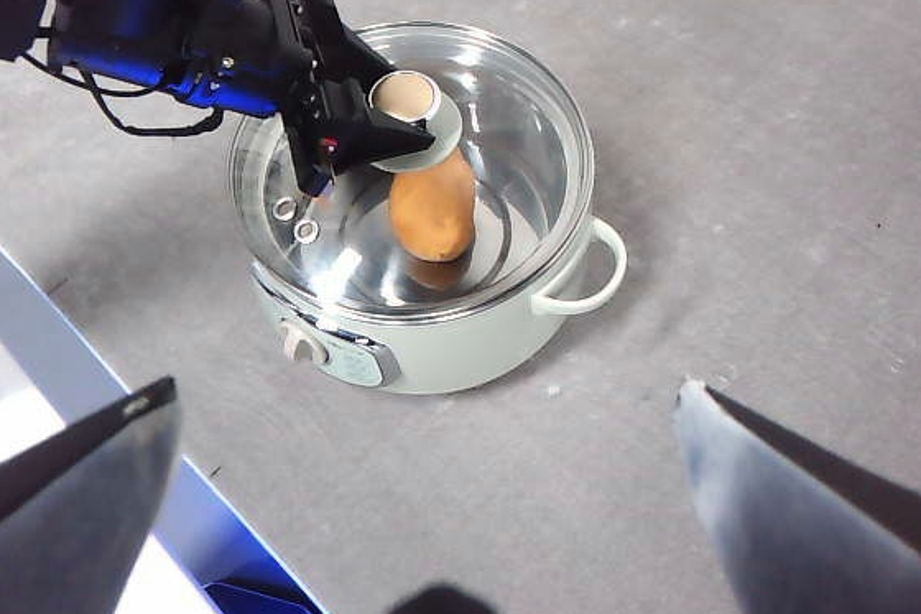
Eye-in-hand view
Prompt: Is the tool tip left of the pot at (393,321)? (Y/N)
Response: N

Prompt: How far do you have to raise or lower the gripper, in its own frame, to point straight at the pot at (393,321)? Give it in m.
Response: 0.123 m down

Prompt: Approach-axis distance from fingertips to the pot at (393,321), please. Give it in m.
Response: 0.277 m

